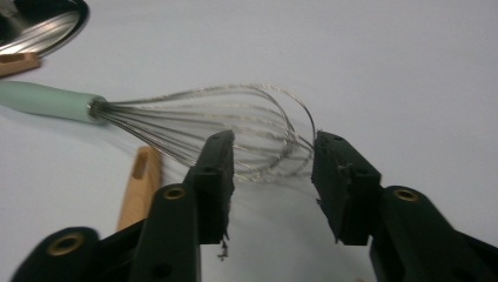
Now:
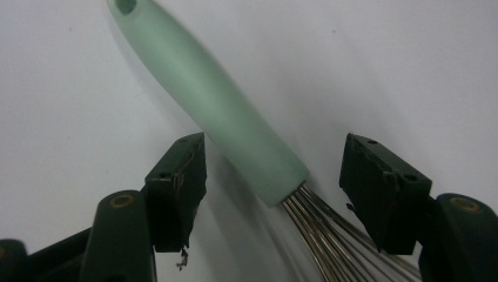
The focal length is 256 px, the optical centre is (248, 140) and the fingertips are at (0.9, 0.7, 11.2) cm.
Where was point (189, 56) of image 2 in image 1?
[35, 90]
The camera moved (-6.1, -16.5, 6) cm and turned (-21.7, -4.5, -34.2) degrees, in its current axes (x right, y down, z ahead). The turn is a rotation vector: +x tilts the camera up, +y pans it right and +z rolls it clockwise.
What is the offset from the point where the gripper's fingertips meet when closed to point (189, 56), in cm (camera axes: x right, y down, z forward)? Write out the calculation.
Match in image 1: (35, 90)
Lens distortion: small
Corrected for the turn = (35, 90) rotated by (21.7, 4.5, 34.2) degrees = (123, -152)
Disparity in y = -152 - 56 = -208 px
Pixels from centre = -152 - 140 = -292 px
Depth = (focal length * move down - pixels from centre * move ahead) / disparity = (256 * (-16.5) - (-292) * 6) / (-208) = (-4224 - (-1752)) / (-208) = -2472 / (-208) = 11.9 cm
Right of the camera = (x - centre x) * depth / focal length = (189 - 248) * 11.9 / 256 = -2.7 cm
Down from the camera = (y - centre y) * depth / focal length = (56 - 140) * 11.9 / 256 = -3.9 cm
From the fingertips = (right, down, depth) - fingertips = (-2.7, -3.9, 11.9) - (0.9, 0.7, 11.2) = (-3.6, -4.6, 0.7) cm
Between the fingers? no
